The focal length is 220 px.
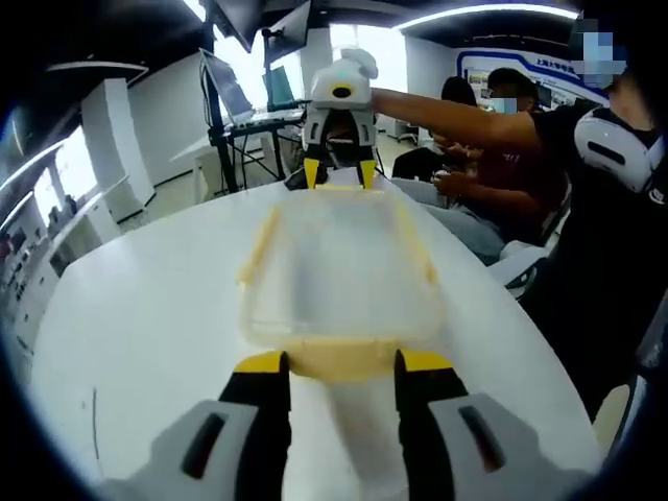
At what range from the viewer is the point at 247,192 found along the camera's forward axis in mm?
466

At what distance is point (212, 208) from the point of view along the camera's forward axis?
430 mm

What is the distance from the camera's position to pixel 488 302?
20.0 cm

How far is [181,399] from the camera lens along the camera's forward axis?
13.6cm

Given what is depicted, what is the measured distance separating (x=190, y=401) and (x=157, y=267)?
25.8 centimetres

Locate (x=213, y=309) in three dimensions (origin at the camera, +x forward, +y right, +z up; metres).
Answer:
(0.224, -0.147, -0.070)

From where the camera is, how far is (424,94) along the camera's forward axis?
4.026m

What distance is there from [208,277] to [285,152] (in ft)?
7.450

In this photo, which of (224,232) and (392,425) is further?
(224,232)

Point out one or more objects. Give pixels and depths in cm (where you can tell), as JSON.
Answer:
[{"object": "white table", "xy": [146, 313]}, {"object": "clear lid", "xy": [336, 266]}, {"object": "stand", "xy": [216, 134], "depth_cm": 51.4}]

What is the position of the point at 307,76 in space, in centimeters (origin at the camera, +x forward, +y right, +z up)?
(349.7, -63.3, 359.4)

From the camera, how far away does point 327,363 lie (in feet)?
0.356

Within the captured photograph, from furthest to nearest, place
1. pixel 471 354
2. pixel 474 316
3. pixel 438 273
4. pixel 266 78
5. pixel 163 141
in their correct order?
pixel 163 141 → pixel 266 78 → pixel 438 273 → pixel 474 316 → pixel 471 354

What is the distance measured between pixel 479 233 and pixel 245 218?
2.126 ft

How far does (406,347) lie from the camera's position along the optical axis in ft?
0.379

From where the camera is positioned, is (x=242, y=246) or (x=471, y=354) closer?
(x=471, y=354)

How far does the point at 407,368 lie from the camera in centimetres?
8.2

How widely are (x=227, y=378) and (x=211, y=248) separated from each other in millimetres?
219
